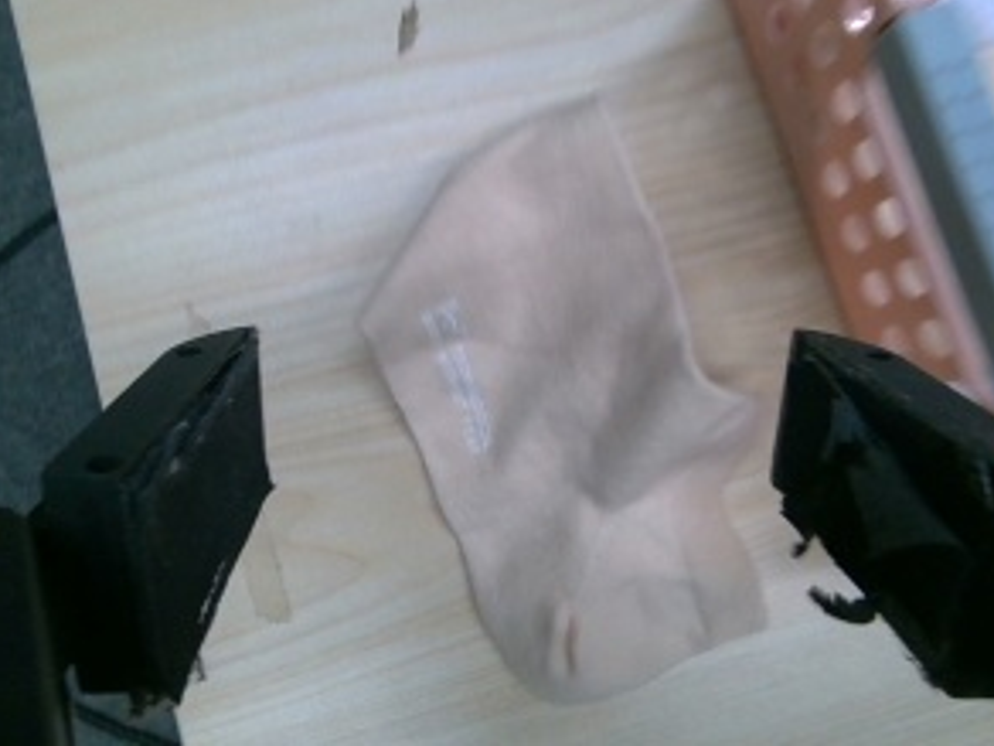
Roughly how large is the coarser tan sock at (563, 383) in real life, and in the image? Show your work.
Physical size ≈ 14.8 cm
Edge pixels: (472, 162), (678, 660)
Size in the image = √((678 − 472)² + (660 − 162)²) = 539 px
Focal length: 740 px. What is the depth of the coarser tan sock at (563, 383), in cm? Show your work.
Distance = focal length × physical size ÷ size in the image = 740 × 14.8 ÷ 539 = 20.3 cm
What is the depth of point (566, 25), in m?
0.219
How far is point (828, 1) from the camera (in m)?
0.170
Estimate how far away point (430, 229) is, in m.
0.201
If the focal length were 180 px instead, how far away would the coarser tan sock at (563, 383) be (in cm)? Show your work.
Distance = focal length × physical size ÷ size in the image = 180 × 14.8 ÷ 539 = 4.9 cm
